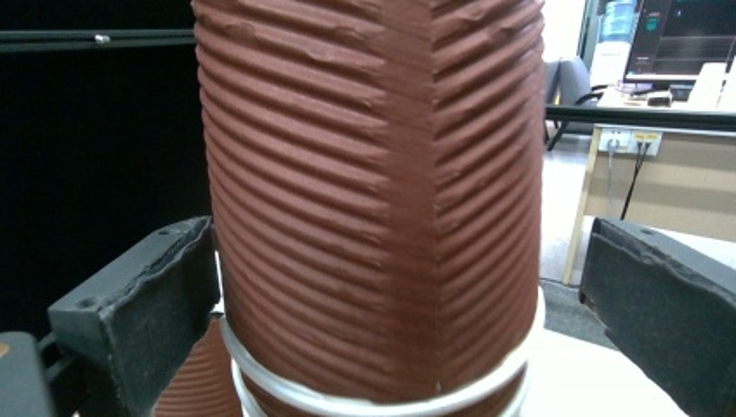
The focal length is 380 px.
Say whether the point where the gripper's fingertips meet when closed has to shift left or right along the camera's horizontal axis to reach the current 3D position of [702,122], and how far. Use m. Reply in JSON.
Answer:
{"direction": "right", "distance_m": 0.792}

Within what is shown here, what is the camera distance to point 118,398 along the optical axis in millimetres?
63

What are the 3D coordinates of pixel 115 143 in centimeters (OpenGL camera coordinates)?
(-61.6, 15.8, -91.7)

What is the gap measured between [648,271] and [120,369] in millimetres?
99

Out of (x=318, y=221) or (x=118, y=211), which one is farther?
(x=118, y=211)

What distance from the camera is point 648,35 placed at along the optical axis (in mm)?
1477

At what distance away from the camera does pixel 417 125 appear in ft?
0.19

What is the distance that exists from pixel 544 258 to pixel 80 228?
1.83 metres

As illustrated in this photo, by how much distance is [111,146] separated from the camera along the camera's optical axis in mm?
912

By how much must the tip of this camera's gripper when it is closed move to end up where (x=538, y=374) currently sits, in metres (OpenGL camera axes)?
(0.183, -0.180, -0.307)

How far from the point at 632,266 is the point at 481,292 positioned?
0.04 metres

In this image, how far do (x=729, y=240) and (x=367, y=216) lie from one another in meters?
1.72

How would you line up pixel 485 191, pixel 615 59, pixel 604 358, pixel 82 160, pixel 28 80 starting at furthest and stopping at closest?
pixel 615 59 → pixel 82 160 → pixel 28 80 → pixel 604 358 → pixel 485 191

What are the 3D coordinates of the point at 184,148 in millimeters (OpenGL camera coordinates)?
(-519, 169, -1072)

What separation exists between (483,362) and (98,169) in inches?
41.86

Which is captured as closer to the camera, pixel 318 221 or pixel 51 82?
pixel 318 221

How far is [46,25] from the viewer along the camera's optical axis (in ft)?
2.49

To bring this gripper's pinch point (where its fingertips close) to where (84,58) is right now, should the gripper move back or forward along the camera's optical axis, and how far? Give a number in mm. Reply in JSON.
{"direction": "forward", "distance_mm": 709}

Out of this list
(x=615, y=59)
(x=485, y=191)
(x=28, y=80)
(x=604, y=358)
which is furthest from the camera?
(x=615, y=59)

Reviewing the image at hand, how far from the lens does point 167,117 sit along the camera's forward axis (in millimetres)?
1009

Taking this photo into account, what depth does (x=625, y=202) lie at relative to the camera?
53.60 inches

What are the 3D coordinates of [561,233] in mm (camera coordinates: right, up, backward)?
(1059, -140, -2048)

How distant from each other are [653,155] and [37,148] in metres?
1.75

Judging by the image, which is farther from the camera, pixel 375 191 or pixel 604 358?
pixel 604 358

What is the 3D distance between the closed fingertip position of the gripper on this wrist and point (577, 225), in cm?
163.9

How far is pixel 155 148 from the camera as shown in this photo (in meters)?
1.00

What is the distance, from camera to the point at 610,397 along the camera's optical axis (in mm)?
389
